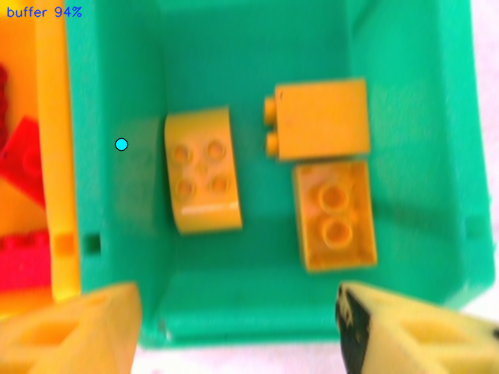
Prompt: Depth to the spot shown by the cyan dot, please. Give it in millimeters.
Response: Around 112 mm.

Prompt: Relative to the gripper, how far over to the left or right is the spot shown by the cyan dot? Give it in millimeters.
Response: Close to 40 mm to the left.

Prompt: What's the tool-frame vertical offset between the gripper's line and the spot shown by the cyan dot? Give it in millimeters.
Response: That's 34 mm up, gripper frame.

